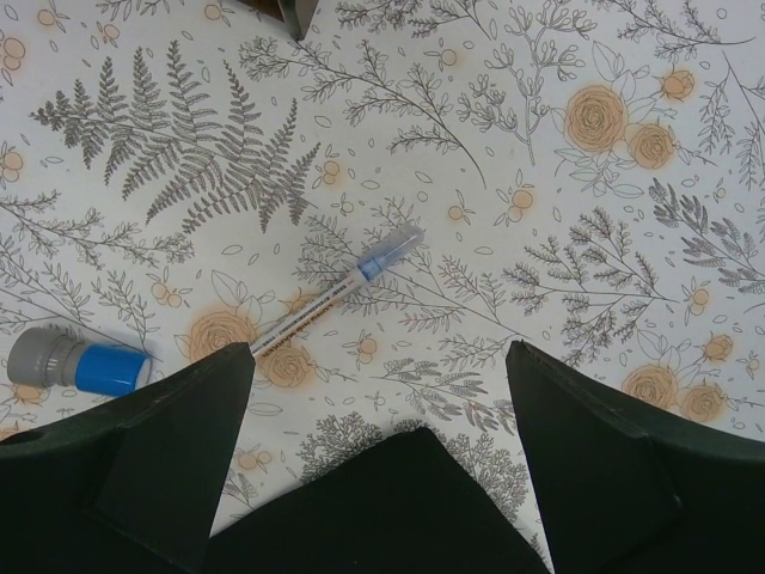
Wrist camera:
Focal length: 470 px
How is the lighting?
The lighting is fairly even and somewhat dim, with the printed pattern still clear.

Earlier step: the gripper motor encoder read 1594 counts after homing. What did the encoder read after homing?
The gripper motor encoder read 1594 counts after homing.

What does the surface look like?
It is a white surface printed with dark line-drawn ferns and branches and soft orange flowers.

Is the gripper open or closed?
Open

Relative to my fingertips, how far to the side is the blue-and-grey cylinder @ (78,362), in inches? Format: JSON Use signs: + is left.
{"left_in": 6.5}

